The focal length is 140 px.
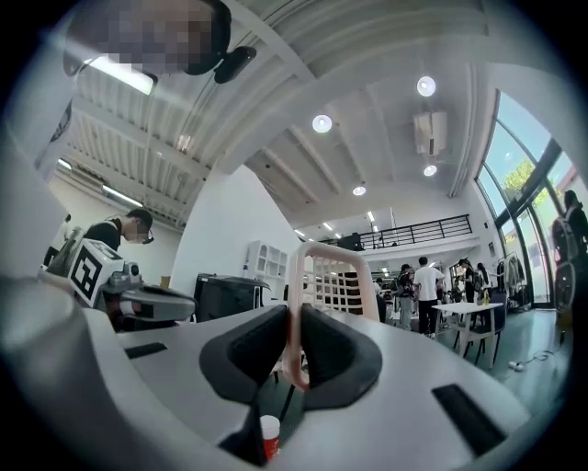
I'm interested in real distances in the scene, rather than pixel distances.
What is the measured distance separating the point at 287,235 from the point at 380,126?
4.653 metres

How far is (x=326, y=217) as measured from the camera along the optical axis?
7111 mm

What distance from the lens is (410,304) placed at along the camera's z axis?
2.474 m

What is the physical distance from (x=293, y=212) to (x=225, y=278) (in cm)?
740.6

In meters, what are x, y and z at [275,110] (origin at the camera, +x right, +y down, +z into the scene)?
(-0.167, -1.033, 0.915)

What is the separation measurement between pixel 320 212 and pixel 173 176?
21.335 ft

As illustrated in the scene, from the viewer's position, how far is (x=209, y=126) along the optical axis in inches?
47.09

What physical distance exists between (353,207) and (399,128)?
12.789 feet

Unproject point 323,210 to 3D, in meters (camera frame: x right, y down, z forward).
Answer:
(1.525, -1.358, 7.264)

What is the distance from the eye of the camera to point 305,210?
7.903 metres

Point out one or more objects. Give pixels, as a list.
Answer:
- cup [268, 434]
- pink lattice [335, 276]

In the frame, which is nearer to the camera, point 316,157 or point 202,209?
point 202,209

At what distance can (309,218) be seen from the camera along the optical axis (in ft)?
25.074

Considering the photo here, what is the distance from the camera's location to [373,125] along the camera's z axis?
3.418 metres

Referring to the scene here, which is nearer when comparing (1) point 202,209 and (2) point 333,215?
(1) point 202,209

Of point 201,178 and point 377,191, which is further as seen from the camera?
point 377,191

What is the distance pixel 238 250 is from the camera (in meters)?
2.451

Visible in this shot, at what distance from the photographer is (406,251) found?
435.8 centimetres
